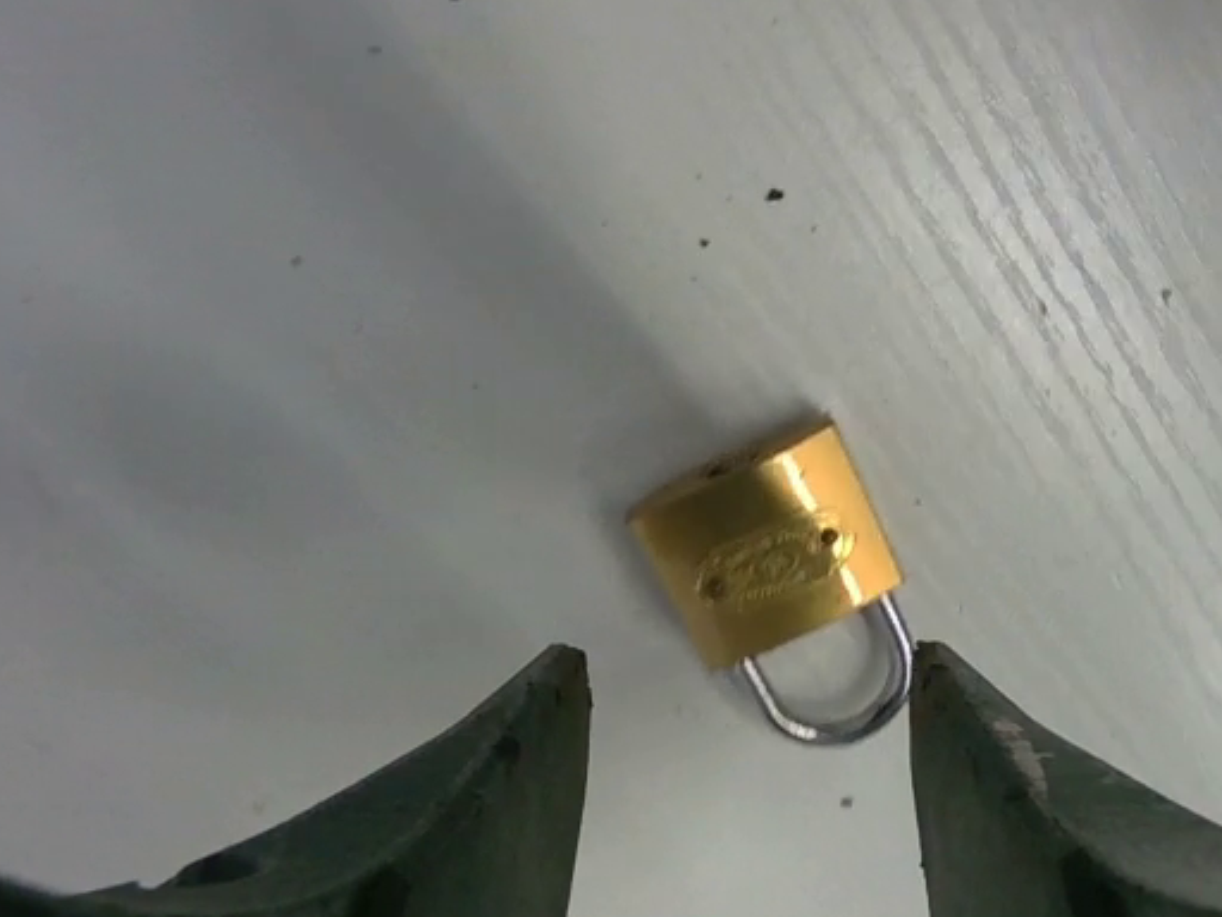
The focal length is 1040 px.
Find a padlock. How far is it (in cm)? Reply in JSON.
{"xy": [762, 538], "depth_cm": 16.7}
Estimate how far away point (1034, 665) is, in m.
0.192
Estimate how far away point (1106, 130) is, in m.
0.158
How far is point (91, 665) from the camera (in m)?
0.175
